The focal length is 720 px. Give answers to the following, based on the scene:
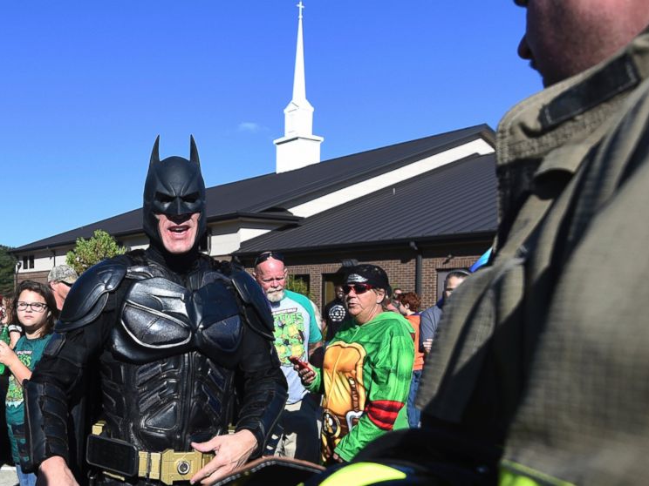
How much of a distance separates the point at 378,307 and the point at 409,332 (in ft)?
1.39

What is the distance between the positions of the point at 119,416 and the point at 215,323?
640mm

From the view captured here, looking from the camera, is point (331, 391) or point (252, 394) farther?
point (331, 391)

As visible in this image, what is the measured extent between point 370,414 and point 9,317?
4.80 meters

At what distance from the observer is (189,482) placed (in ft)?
11.3

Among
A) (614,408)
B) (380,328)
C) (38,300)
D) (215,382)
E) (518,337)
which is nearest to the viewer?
(614,408)

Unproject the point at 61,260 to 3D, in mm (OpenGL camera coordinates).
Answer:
(-14099, -960, -39171)

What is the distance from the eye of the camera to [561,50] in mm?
1042

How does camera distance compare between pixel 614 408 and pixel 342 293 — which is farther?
pixel 342 293

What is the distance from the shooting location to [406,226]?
20.7 m

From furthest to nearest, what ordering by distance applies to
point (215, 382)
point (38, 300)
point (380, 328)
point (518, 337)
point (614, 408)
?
point (38, 300), point (380, 328), point (215, 382), point (518, 337), point (614, 408)

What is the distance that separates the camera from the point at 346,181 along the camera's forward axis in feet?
90.2

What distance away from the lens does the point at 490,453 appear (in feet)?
3.11

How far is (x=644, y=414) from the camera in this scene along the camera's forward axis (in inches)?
23.9

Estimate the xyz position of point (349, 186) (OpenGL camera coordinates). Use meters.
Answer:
(0.96, 2.16, -27.64)

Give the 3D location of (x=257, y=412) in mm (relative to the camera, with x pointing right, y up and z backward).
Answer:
(-347, -885, -3773)

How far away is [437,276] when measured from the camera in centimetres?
1855

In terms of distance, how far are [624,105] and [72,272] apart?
295 inches

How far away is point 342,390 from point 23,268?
42.6 m

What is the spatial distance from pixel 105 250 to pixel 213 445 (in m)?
25.3

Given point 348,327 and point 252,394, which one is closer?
point 252,394

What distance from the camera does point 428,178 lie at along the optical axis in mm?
28474

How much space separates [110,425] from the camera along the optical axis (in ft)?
11.9
